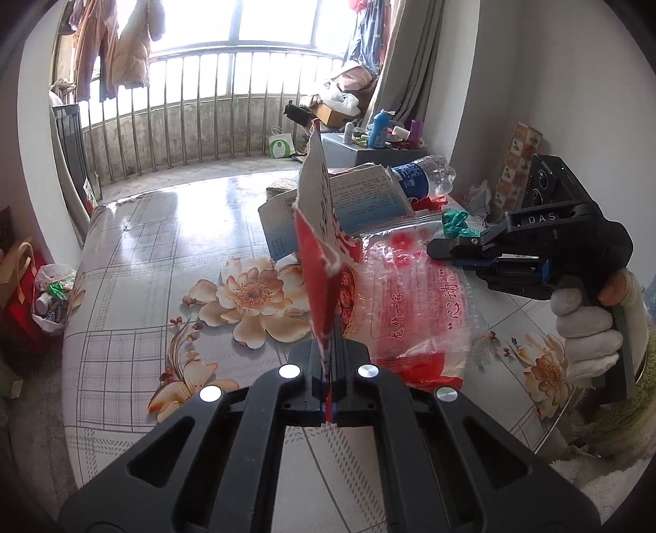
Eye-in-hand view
farther from viewpoint the point at <469, 387> vs the point at <534, 335>: point at <534, 335>
the point at <465, 265> rearward offset from the point at <445, 370> (centimetres): 3.7
3D dist the point at <445, 370> to the point at <505, 290> (centimetres): 11.6
depth to the point at <505, 290> (centimetres): 19.5
